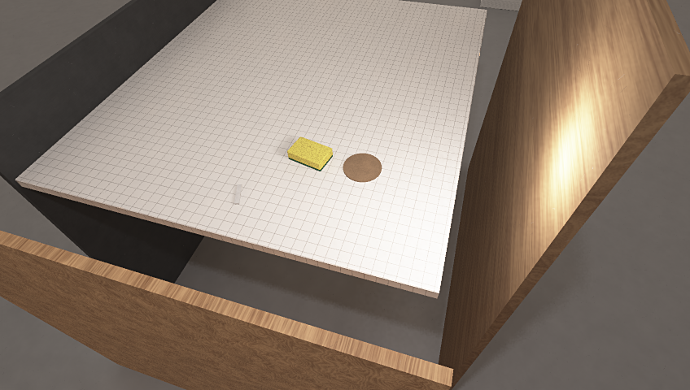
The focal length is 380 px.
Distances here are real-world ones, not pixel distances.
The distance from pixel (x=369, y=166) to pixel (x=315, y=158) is 144 mm.
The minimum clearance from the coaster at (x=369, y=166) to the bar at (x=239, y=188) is 264 mm.
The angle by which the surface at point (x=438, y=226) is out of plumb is 90 degrees.
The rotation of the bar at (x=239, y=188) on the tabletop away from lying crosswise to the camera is 87 degrees.
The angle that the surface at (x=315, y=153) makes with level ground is 0 degrees.
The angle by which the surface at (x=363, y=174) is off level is 0 degrees.
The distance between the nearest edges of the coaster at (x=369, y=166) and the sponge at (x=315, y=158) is 39 mm.
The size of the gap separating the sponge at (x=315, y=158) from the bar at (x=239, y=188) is 144 mm.
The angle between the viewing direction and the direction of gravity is 39 degrees.
